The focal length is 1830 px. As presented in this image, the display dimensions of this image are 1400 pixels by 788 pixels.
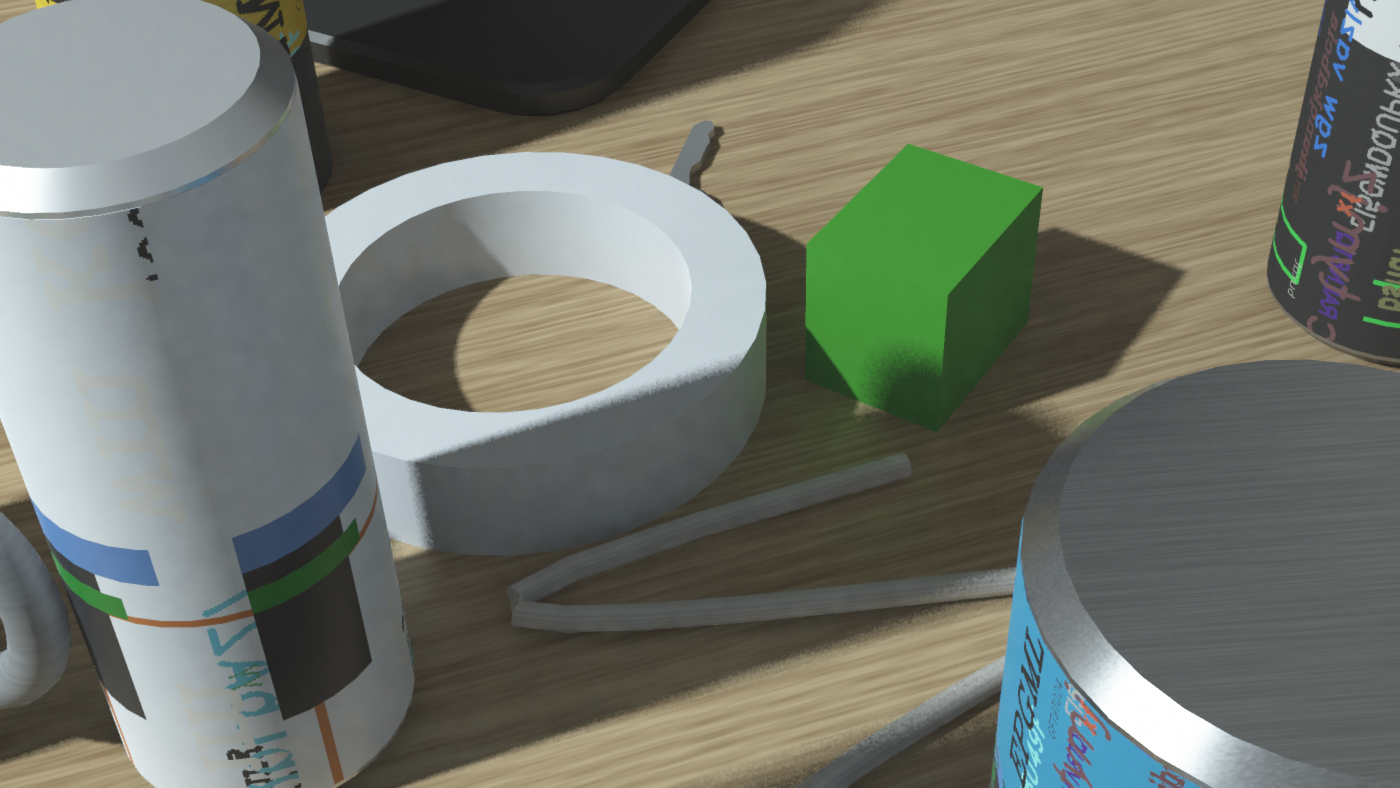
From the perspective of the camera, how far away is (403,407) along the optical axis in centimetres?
36.1

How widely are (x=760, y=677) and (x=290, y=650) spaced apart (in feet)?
0.296

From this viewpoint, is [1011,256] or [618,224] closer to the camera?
[1011,256]

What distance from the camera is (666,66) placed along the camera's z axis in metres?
0.502

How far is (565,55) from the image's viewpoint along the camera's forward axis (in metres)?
0.488

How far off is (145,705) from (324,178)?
7.63 inches

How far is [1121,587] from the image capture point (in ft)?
0.671

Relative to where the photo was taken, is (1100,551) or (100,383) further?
(100,383)

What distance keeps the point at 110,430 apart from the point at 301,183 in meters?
0.044

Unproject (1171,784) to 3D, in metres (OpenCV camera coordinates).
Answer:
(0.050, 0.041, 0.193)

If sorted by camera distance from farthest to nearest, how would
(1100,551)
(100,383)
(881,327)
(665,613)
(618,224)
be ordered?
(618,224), (881,327), (665,613), (100,383), (1100,551)

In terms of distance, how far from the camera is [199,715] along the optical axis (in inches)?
11.66

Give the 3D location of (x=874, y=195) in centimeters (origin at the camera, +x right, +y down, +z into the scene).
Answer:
(3.7, -4.2, 38.9)

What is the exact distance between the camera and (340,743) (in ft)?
1.022

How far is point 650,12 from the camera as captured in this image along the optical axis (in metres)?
0.504

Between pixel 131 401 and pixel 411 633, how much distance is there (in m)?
0.109

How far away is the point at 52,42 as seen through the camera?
25.5cm

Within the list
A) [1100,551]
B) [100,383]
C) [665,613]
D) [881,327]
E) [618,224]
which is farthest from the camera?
[618,224]

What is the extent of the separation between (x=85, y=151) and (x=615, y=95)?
0.879 feet

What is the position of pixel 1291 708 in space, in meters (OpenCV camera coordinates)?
(0.062, 0.033, 0.191)

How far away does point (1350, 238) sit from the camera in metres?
0.381

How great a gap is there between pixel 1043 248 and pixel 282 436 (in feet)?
0.732

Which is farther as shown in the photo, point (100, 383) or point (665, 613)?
point (665, 613)
